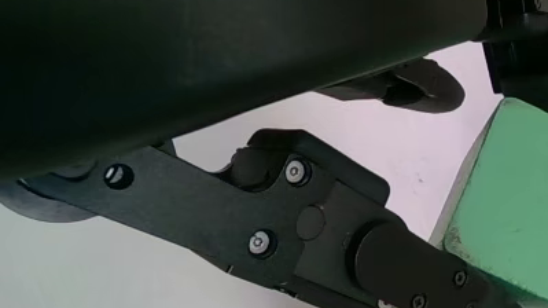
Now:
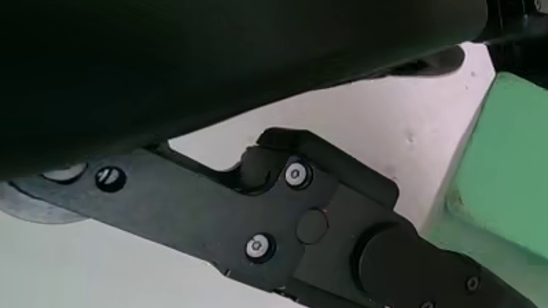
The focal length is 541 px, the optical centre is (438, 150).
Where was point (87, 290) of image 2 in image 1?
out of view
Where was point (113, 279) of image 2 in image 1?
out of view
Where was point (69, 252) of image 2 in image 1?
out of view
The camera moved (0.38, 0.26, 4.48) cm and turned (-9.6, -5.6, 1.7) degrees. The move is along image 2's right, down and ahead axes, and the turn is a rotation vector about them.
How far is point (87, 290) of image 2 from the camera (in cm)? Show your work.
Same point in image 1: out of view, so can't triangulate
Estimated depth ≈ 22.2 cm
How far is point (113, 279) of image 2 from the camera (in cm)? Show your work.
Same point in image 1: out of view, so can't triangulate
Estimated depth ≈ 22.6 cm
